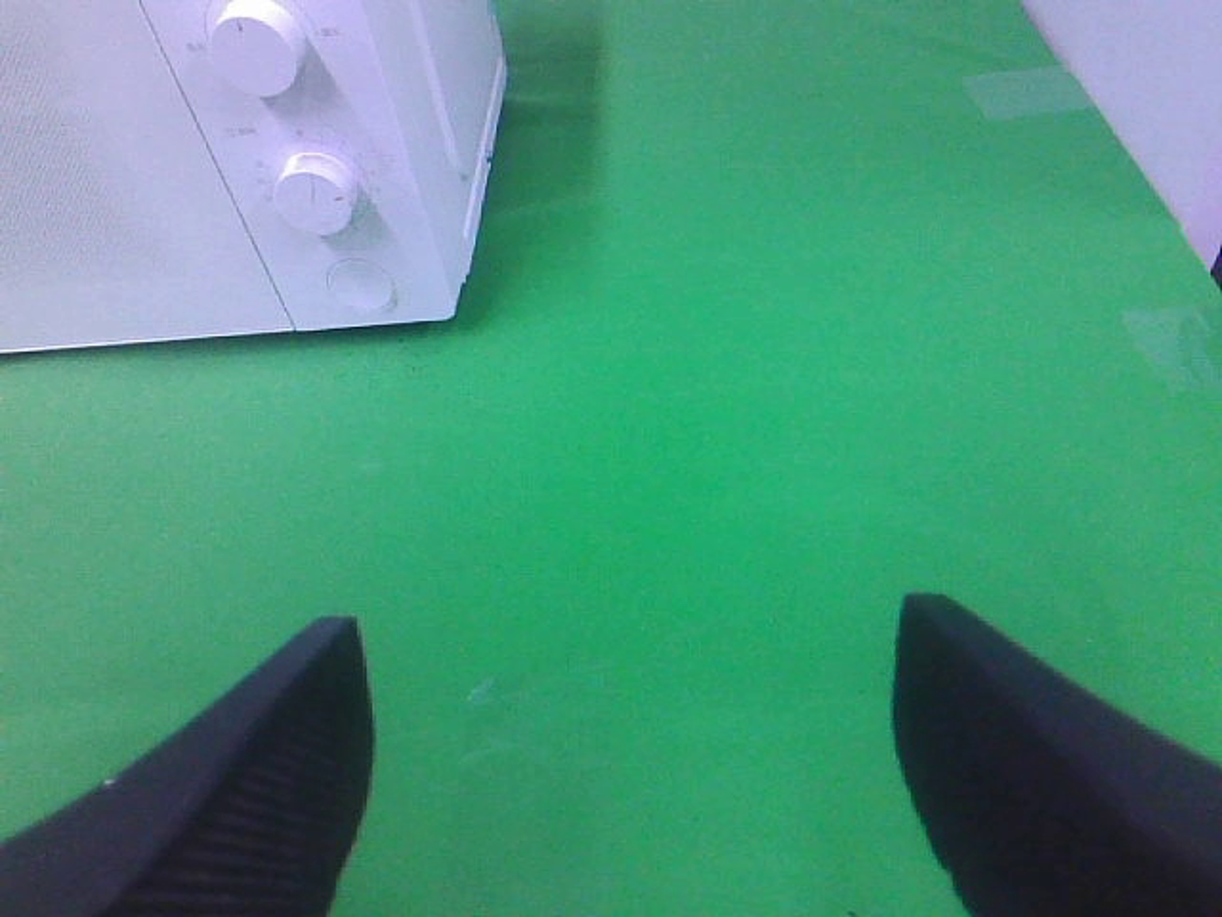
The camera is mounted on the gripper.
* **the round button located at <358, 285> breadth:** 3.5 cm.
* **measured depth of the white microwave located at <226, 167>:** 46.1 cm.
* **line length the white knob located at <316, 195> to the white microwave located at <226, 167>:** 4.8 cm.
